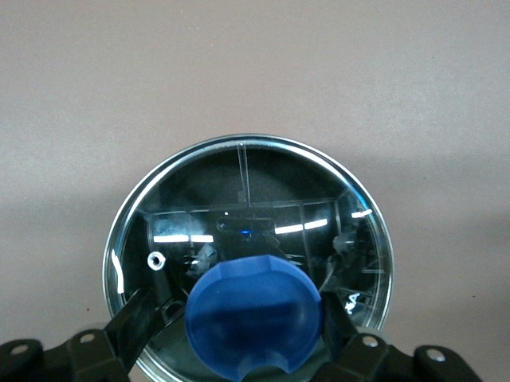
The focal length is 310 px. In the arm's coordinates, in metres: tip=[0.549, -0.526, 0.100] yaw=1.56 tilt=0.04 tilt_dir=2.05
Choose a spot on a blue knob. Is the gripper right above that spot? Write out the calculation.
Blue knob: at (253, 317)
Going straight down, the gripper lands at: (238, 311)
Error right in the picture ≈ 0.009 m
Error up in the picture ≈ 0.006 m
Picture right, in the arm's axes = (cos(yaw), sin(yaw)) = (cos(1.56), sin(1.56)) = (0.011, 1.000)
Picture up, in the arm's axes = (-sin(yaw), cos(yaw)) = (-1.000, 0.011)
Move = error right × picture right + error up × picture up = 0.009 × (0.011, 1.000) + 0.006 × (-1.000, 0.011) = (-0.006, 0.009) m
New position = tip + move = (0.549, -0.526) + (-0.006, 0.009) = (0.543, -0.517) m
Distance to move = √((-0.006)² + 0.009²) = 0.011 m
Lined up (within 0.02 m)? 0.011 < 0.02, so yes
